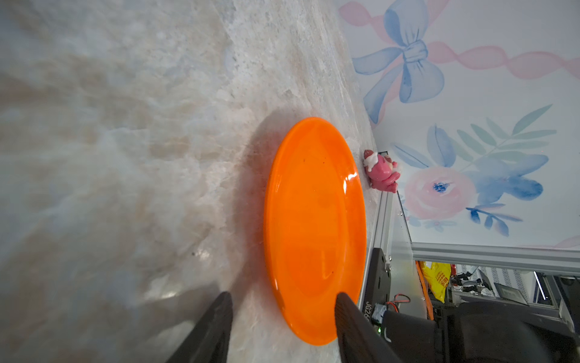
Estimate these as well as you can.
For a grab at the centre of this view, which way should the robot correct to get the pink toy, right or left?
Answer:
right
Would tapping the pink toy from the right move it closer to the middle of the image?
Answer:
yes
